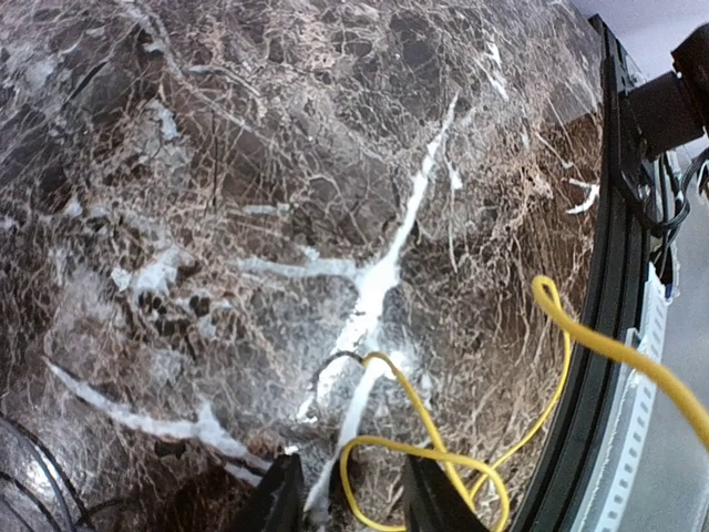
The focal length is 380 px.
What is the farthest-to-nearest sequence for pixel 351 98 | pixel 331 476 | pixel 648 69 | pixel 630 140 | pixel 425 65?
pixel 648 69 → pixel 630 140 → pixel 425 65 → pixel 351 98 → pixel 331 476

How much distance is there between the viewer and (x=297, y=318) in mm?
108

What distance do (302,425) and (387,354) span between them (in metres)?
0.035

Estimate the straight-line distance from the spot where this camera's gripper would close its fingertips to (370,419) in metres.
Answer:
0.021

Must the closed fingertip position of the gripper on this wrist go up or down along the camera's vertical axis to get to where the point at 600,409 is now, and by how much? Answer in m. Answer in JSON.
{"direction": "down", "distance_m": 0.025}

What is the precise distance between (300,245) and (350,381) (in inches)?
1.71

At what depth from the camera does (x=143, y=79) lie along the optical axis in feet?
0.324

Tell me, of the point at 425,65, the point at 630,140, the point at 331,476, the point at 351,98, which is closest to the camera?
the point at 331,476

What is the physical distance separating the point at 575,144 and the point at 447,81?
11.0 centimetres

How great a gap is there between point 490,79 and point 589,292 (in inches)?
4.97

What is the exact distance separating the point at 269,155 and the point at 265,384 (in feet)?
0.223

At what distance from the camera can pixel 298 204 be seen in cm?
11.4

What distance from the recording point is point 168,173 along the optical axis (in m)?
0.099

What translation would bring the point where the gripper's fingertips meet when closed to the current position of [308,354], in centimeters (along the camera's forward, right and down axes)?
(1.5, -1.3, -2.9)

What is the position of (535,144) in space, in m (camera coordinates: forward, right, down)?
(0.179, 0.102, -0.066)

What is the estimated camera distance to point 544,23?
233 millimetres

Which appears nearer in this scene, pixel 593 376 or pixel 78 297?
pixel 78 297

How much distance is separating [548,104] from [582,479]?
0.715 ft

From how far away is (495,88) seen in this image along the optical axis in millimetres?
174

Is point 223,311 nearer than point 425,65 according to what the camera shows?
Yes

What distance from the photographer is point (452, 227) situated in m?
0.140

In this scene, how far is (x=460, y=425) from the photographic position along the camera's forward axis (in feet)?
0.412

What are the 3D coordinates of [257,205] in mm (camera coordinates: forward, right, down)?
(109, -26, -18)

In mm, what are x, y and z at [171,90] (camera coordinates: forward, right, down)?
(102, -55, -56)

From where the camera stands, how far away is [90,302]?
0.275ft

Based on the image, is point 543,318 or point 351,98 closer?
point 351,98

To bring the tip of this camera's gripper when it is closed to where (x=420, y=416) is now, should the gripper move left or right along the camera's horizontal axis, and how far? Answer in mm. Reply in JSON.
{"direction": "right", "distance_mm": 23}
